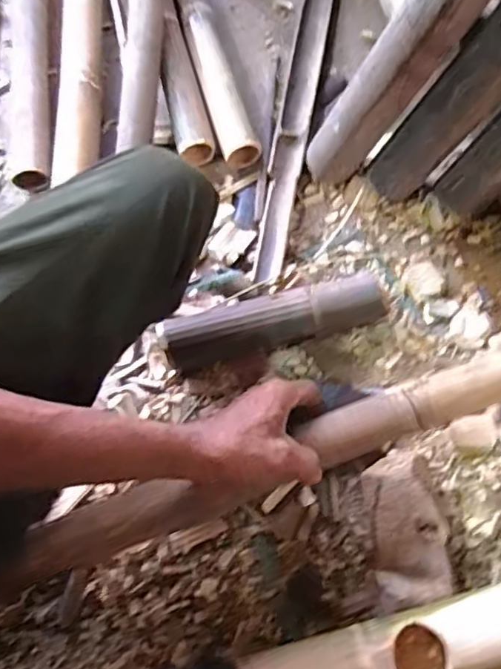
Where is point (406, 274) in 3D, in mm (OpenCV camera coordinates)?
(200, -77, 706)

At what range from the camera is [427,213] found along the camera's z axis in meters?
0.73

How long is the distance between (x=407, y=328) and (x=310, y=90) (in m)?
0.38

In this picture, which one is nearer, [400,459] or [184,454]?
[184,454]

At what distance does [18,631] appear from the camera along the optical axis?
61.3 centimetres

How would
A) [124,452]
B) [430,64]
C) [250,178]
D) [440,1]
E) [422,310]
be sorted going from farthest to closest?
[250,178], [422,310], [430,64], [440,1], [124,452]

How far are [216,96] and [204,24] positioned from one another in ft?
0.49

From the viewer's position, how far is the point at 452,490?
0.62m

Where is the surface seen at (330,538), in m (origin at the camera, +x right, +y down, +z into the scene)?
(0.086, 0.211, 0.619)

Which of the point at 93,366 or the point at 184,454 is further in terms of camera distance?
the point at 93,366

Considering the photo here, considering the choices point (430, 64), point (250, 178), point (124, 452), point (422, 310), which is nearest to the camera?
point (124, 452)

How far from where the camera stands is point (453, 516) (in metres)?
0.61

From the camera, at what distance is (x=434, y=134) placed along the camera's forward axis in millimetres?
619

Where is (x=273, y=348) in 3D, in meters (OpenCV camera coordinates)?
(0.030, 0.015, 0.676)

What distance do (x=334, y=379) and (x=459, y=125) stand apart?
0.32 meters

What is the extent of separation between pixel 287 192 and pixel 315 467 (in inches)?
15.38

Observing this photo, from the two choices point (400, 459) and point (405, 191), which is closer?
point (400, 459)

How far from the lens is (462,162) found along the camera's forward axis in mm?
665

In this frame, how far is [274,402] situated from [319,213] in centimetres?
34.6

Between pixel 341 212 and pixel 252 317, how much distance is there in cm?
20.8

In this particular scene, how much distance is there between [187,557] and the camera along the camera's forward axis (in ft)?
2.04

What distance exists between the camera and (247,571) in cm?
61.3

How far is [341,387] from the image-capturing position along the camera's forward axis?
2.182 feet
